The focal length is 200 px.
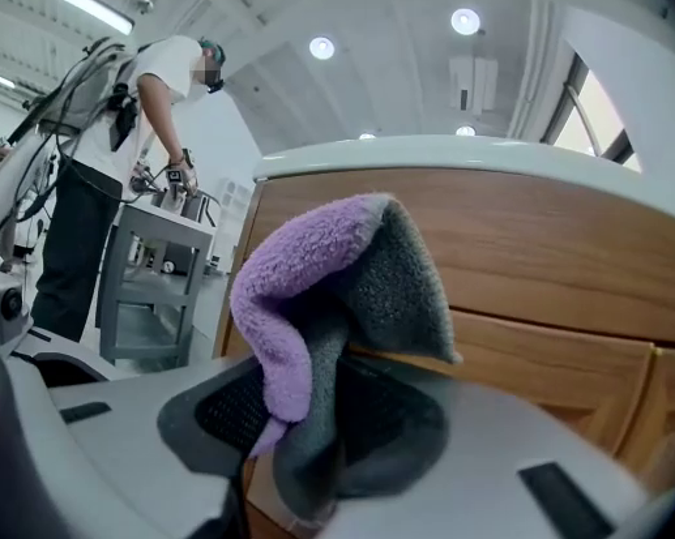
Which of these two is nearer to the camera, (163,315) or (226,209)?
(163,315)

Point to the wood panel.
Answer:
[543,294]

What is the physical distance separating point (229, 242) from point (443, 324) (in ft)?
12.978

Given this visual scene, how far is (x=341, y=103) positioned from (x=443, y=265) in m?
5.454

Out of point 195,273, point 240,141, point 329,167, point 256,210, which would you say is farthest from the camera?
point 240,141

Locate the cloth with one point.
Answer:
(327, 294)

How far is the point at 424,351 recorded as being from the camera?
8.1 cm

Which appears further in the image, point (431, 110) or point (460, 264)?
point (431, 110)

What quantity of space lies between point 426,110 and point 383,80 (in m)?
1.208

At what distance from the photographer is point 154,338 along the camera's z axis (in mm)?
676

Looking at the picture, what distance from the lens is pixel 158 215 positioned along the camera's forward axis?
0.532 m

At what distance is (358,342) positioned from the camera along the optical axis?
3.88 inches

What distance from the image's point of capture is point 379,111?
3900mm

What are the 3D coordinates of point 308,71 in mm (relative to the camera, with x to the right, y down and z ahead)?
(-472, -4345, 3075)

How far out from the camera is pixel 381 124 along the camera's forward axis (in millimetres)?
4268

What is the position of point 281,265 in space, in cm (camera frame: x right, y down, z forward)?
(-1.7, -0.1, 5.9)

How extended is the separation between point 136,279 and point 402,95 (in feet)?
17.428

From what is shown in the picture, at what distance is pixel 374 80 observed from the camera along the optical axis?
10.253 ft

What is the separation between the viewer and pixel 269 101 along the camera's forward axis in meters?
3.853
